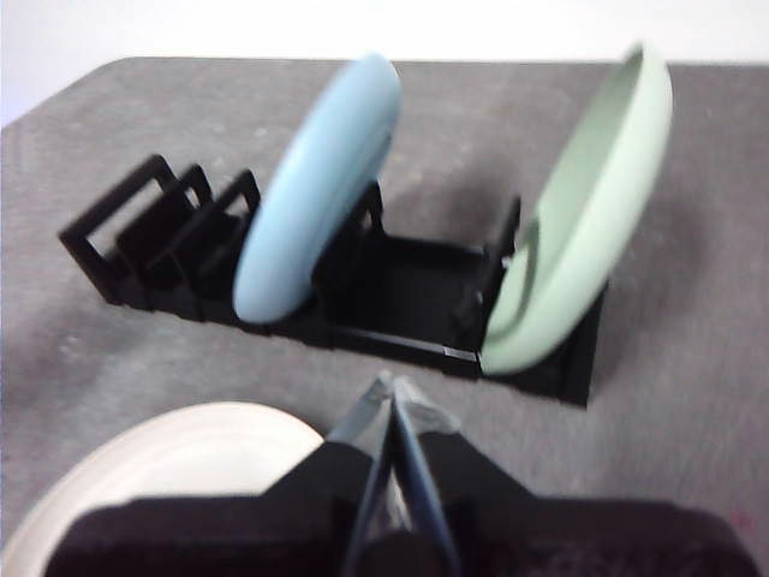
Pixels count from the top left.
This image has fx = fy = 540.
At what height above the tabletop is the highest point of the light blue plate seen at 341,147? 7.2 inches
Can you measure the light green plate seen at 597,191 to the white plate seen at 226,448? 10.3 inches
